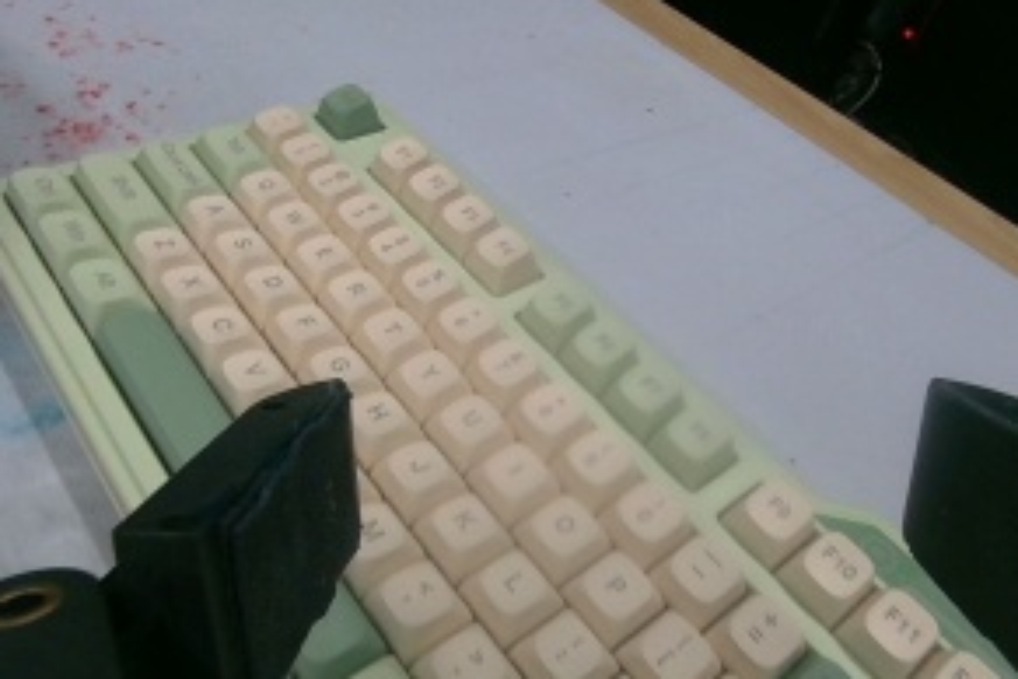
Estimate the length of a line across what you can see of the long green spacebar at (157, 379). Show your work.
True size ≈ 1.8 cm
Opposite edges: (127, 400), (191, 358)
Apparent size = √((191 − 127)² + (400 − 358)²) = 77 px
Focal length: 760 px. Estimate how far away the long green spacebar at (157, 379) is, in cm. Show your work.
Depth = focal length × true size / apparent size = 760 × 1.8 / 77 = 17.8 cm
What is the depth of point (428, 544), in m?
0.175
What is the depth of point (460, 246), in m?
0.241
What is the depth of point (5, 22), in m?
0.328
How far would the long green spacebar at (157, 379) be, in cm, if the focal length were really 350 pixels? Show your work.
Depth = focal length × true size / apparent size = 350 × 1.8 / 77 = 8.2 cm
